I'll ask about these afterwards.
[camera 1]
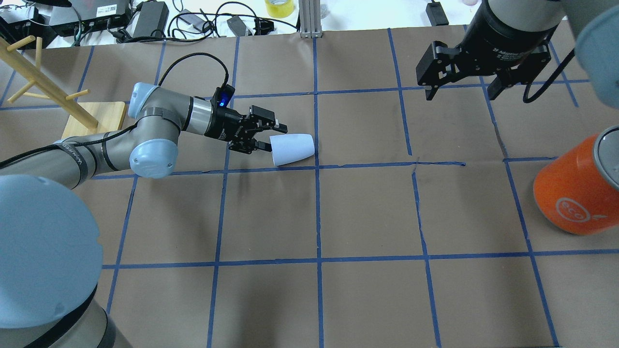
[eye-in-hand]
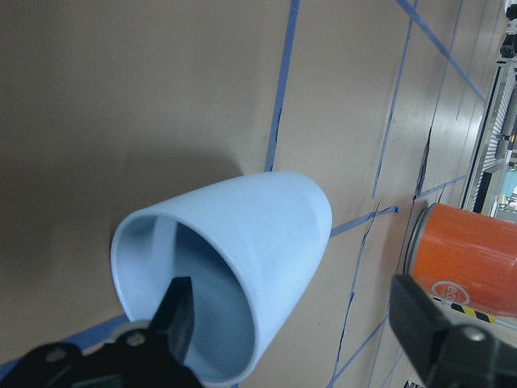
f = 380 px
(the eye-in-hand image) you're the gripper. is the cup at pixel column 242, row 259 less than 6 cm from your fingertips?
Yes.

